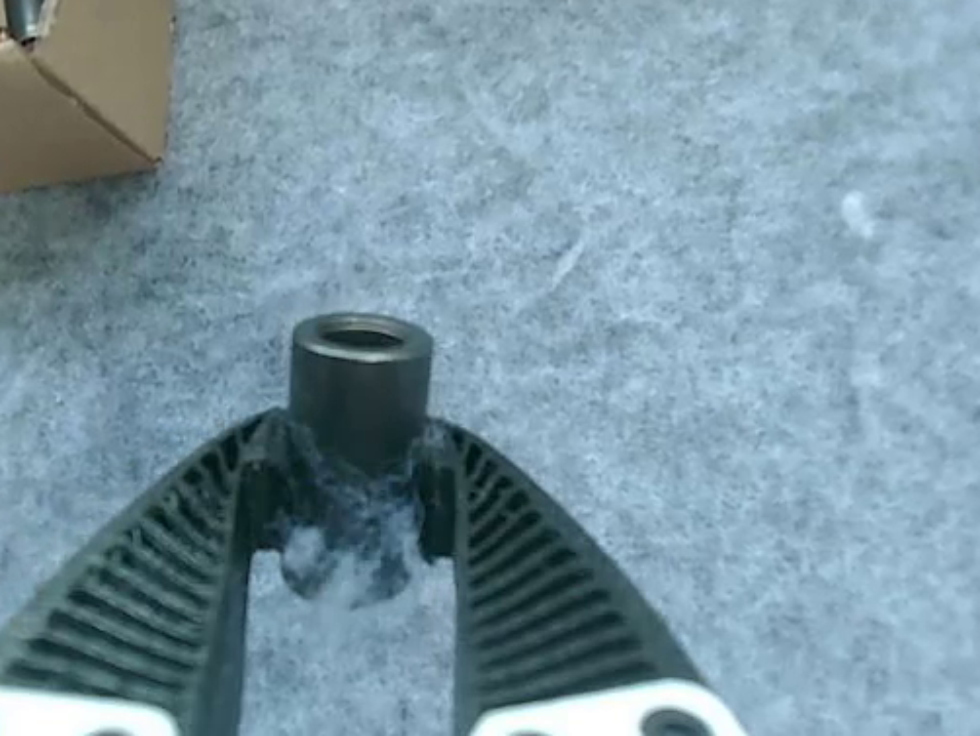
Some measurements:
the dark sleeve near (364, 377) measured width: 0.7 in
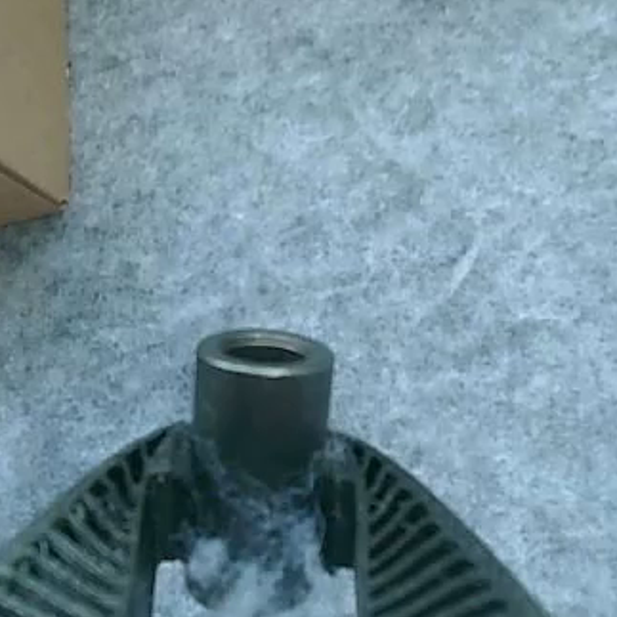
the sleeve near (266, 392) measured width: 0.7 in
